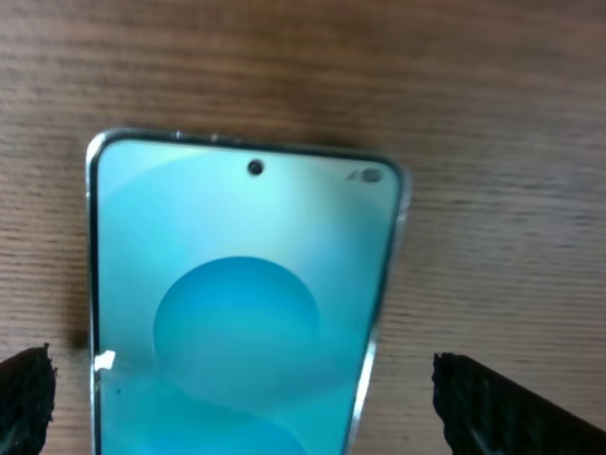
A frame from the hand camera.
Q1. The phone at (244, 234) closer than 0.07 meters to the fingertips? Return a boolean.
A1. True

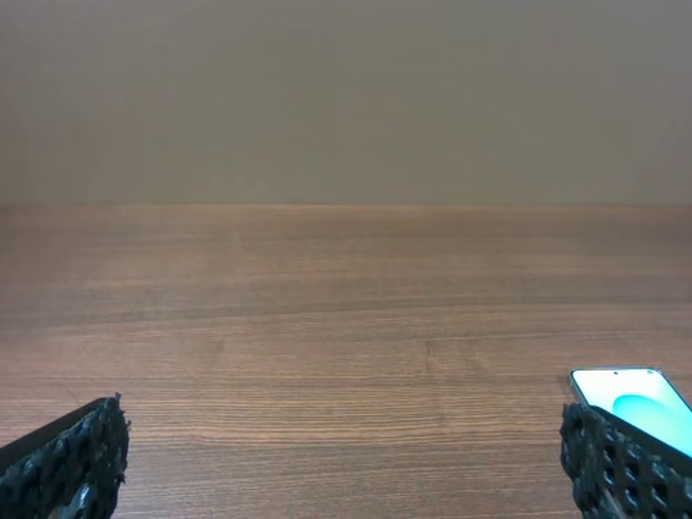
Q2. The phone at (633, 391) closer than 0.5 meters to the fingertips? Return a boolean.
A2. True

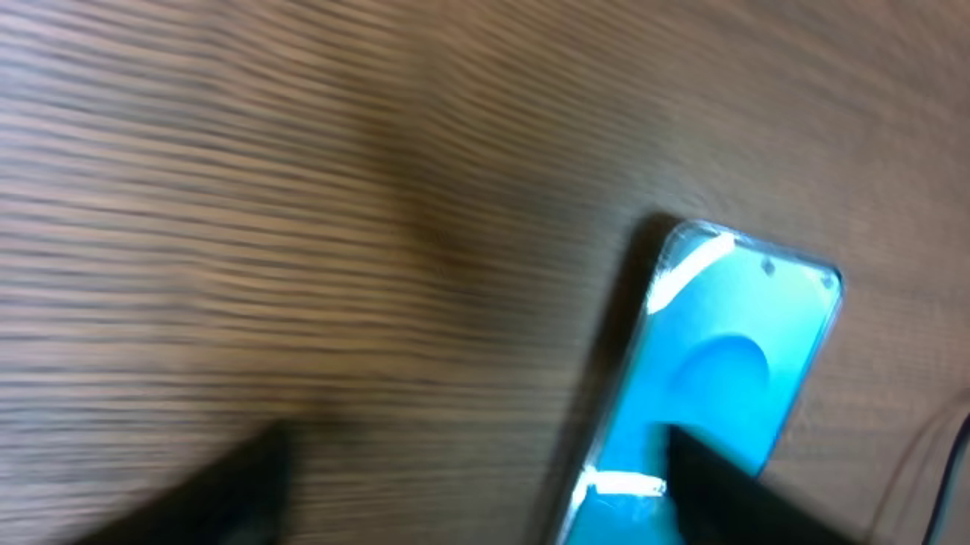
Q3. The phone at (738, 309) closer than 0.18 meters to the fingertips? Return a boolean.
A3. True

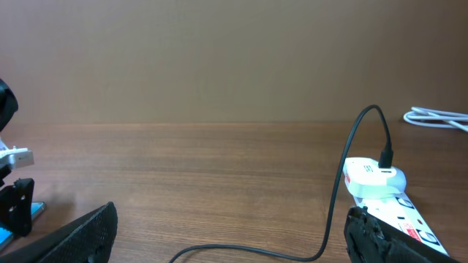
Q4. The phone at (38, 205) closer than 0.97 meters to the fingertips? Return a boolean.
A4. True

